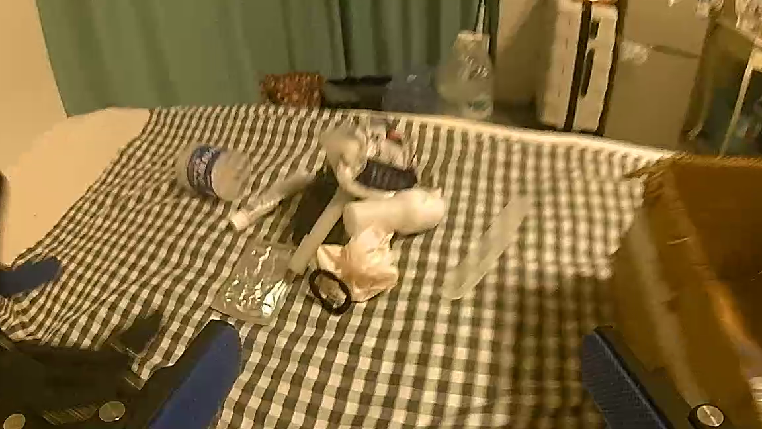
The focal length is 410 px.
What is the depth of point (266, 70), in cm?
165.3
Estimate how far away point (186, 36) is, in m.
1.041
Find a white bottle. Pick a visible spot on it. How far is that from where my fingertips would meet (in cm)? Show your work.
Where the fingertips would meet: at (416, 319), depth ≈ 12.9 cm
White bottle: at (462, 78), depth ≈ 152.7 cm
Forward = object depth − fingertip depth = 152.7 − 12.9 = 139.8 cm
Right of the fingertips ≈ 19.2 cm
Down from the fingertips ≈ -53.5 cm
Total distance = √(forward² + right² + down²) = √(139.8² + 19.2² + (-53.5)²) = 150.9 cm
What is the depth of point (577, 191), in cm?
43.6
